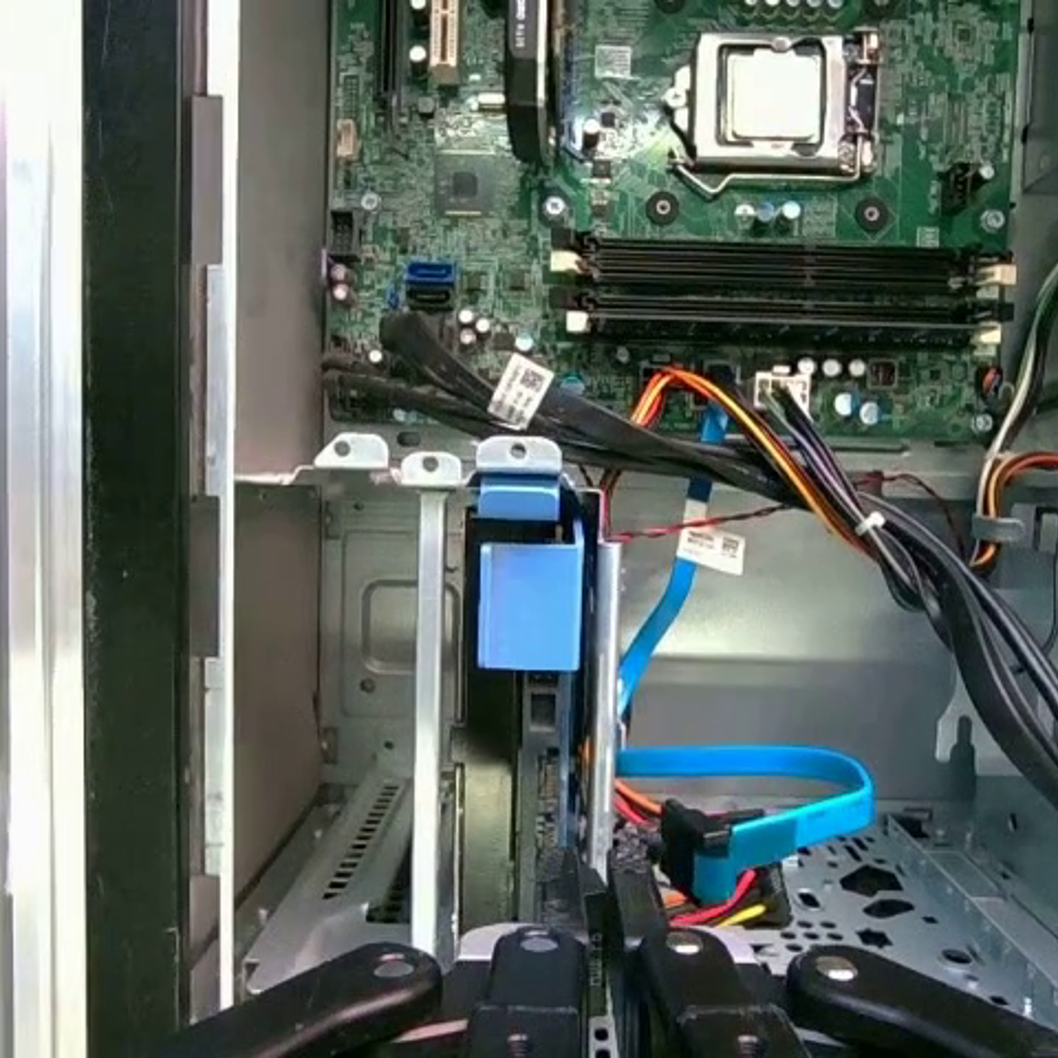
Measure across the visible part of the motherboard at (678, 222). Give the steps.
Real size ~ 24.0 cm
Opposite edges: (331, 222), (1010, 222)
Size in the image = 1010 - 331 = 679 px
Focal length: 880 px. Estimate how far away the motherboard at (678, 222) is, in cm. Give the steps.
Distance from the camera = focal length * real size / size in the image = 880 * 24.0 / 679 = 31.1 cm
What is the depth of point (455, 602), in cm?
18.9
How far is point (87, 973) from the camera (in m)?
0.169
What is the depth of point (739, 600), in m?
0.338
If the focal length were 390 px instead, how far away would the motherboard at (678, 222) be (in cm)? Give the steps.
Distance from the camera = focal length * real size / size in the image = 390 * 24.0 / 679 = 13.8 cm
